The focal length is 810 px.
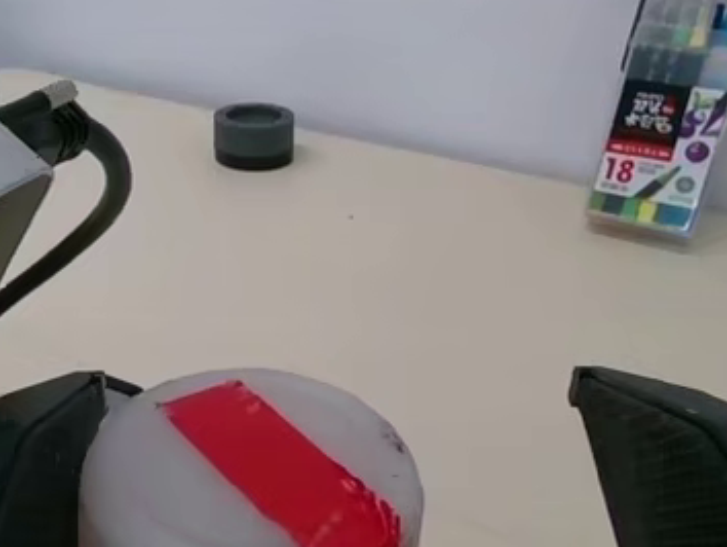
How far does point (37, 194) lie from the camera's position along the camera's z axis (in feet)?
0.374

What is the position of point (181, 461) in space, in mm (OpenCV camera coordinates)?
(-20, 21, 88)

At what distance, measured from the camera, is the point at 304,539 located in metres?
0.081

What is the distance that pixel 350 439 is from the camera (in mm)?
95

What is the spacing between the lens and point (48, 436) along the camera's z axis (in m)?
0.075

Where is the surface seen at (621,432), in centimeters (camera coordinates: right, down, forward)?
(2.9, 1.8, 9.3)

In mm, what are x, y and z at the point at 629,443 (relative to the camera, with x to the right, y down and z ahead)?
(29, 19, 92)

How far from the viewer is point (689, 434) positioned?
0.081 meters

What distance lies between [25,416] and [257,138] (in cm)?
58.1

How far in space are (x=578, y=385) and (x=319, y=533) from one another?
40 mm

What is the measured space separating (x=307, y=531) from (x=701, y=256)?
1.778 ft

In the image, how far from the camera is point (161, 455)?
0.088 m

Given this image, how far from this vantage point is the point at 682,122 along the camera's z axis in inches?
22.45

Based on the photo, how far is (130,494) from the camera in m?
0.084

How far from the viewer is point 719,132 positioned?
565mm
